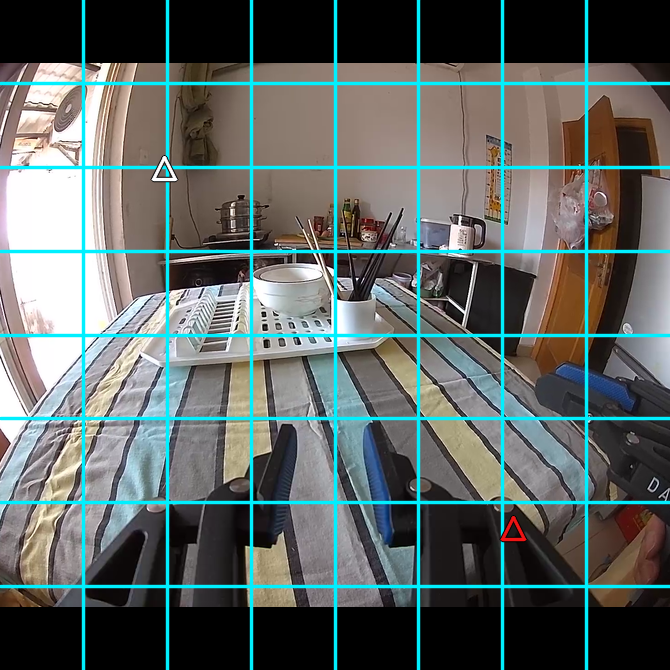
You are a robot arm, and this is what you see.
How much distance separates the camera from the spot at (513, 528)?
Roughly 5.0 centimetres.
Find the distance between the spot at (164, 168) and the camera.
Roughly 113.1 centimetres.
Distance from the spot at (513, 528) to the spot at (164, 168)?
Roughly 174.9 centimetres.
